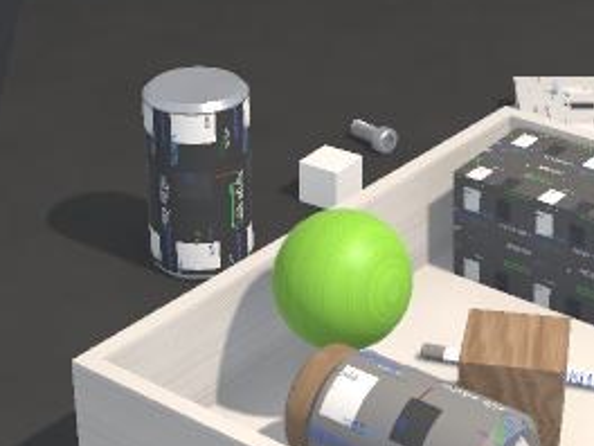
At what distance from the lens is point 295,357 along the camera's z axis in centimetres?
99.7

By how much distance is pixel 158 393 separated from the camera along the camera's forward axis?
0.835 meters

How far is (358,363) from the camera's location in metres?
0.865

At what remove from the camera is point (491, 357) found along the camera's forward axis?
0.888m

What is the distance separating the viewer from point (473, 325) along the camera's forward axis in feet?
3.006

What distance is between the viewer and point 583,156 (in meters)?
1.054

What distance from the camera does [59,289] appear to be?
3.529 ft

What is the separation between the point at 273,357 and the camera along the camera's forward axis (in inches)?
38.83
